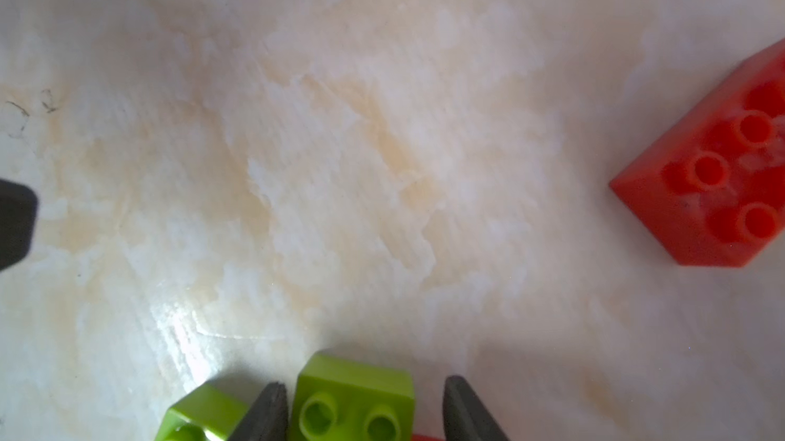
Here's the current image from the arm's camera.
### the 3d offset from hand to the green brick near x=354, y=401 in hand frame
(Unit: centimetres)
0.3 cm left, 0.5 cm up and 0.3 cm back in the hand's frame.

